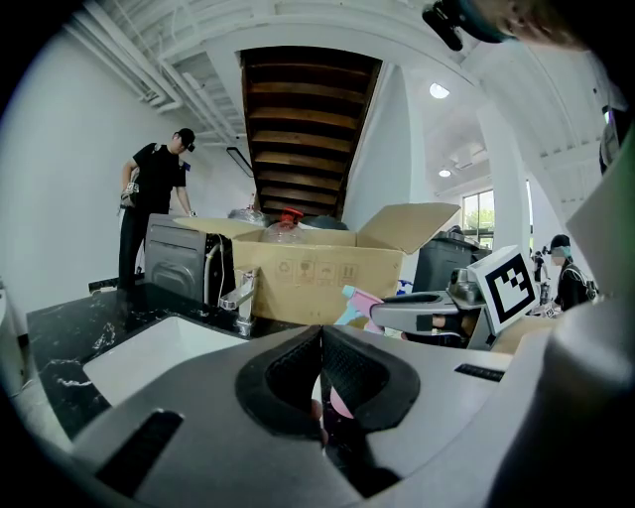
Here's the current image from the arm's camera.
Out of the spot at pixel x=424, y=262 and the spot at pixel x=410, y=354, which one is the farther away?

The spot at pixel x=424, y=262

I'd like the distance from the camera to the spot at pixel x=268, y=304. (Unit: mm)

446 mm

I'm wondering how far the spot at pixel x=268, y=304 is from the spot at pixel x=197, y=206. (Unit: mm)

2946 mm

